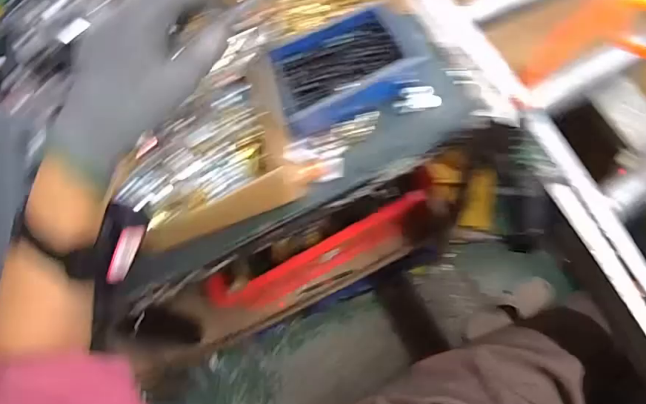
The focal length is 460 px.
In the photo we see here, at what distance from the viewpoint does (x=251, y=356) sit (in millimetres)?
1143

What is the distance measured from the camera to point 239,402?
1112mm

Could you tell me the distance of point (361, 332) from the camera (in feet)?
3.658

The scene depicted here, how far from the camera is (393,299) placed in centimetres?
114.3

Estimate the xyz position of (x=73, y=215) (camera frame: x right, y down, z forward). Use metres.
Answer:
(-0.151, 0.012, 0.244)

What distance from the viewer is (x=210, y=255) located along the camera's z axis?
0.435 meters

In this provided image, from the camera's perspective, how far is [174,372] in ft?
3.724

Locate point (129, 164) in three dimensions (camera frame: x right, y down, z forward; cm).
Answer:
(-20.8, -3.4, 45.5)

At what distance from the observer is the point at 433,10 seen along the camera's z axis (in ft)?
1.659

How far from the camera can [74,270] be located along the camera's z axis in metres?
0.265

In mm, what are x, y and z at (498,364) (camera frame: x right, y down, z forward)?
(196, 195, 482)

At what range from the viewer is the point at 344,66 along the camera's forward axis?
43.8 cm
